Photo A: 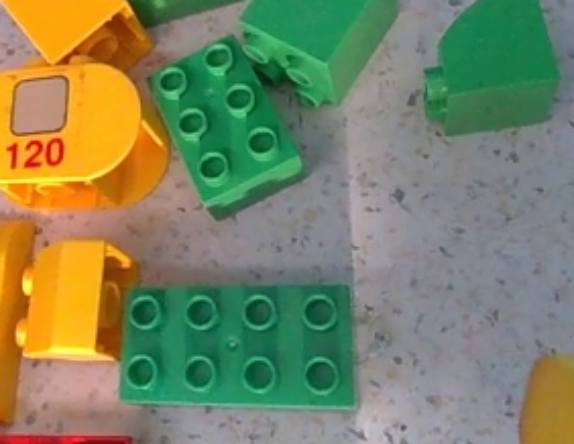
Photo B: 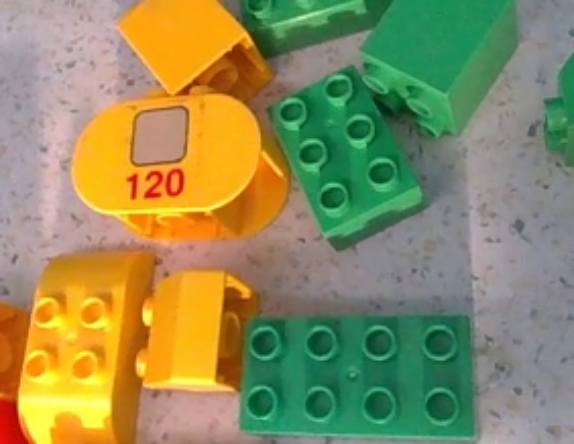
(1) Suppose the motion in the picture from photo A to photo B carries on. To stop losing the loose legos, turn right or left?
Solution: right
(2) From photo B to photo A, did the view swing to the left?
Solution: no
